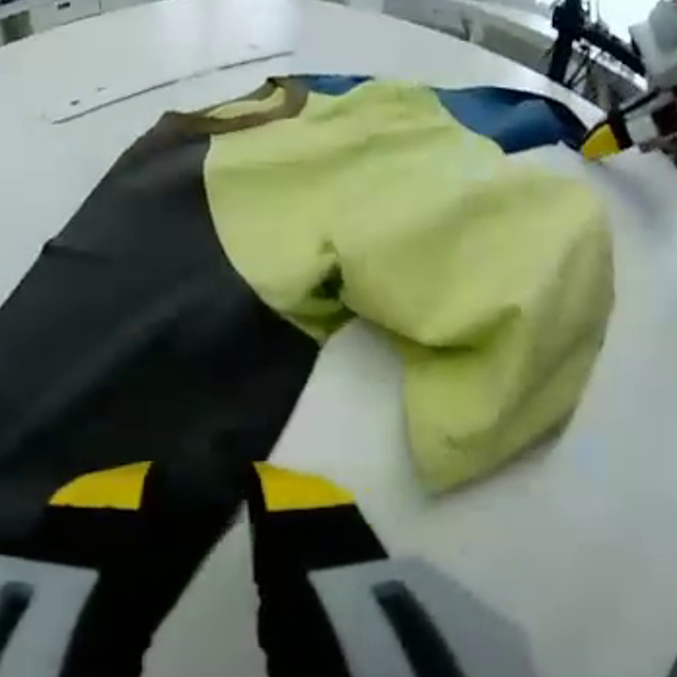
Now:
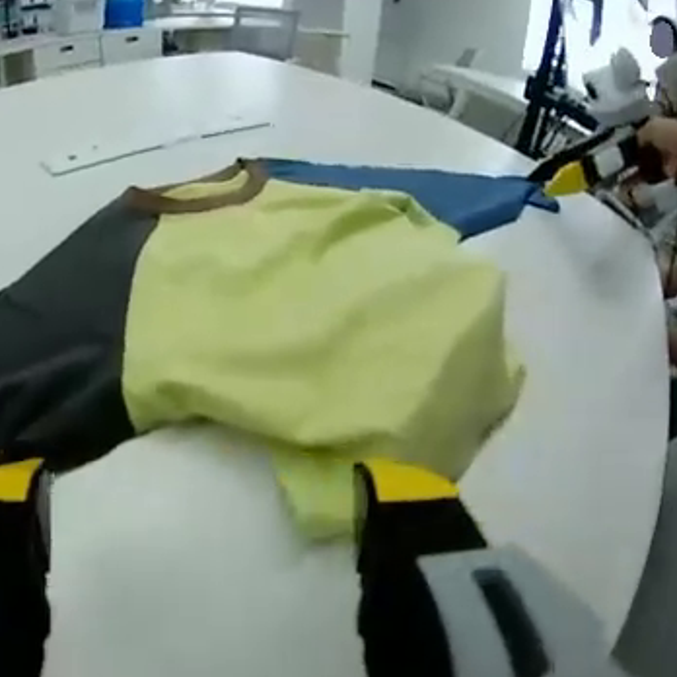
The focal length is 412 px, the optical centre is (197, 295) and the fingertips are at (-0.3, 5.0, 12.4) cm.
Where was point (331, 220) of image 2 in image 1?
[384, 123]
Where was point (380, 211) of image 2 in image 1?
[432, 109]
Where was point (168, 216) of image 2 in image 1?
[217, 136]
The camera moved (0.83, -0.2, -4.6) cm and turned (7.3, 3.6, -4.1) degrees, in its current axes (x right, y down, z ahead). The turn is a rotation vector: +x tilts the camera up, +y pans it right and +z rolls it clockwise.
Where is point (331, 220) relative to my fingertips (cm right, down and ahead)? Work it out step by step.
In image 1: (384, 123)
Lens distortion: too large to triangulate
Depth by eye ≈ 27.8 cm
Right of the camera ≈ 9.5 cm
Down from the camera ≈ -5.3 cm
From the fingertips = (right, down, depth) − fingertips = (9.5, -5.3, 27.8) − (-0.3, 5.0, 12.4) = (9.8, -10.3, 15.4) cm
Between the fingers? no
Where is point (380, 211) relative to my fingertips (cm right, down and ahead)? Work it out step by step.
In image 1: (432, 109)
Lens distortion: too large to triangulate
Depth by eye ≈ 27.9 cm
Right of the camera ≈ 13.5 cm
Down from the camera ≈ -6.3 cm
From the fingertips = (right, down, depth) − fingertips = (13.5, -6.3, 27.9) − (-0.3, 5.0, 12.4) = (13.8, -11.3, 15.5) cm
Between the fingers? no
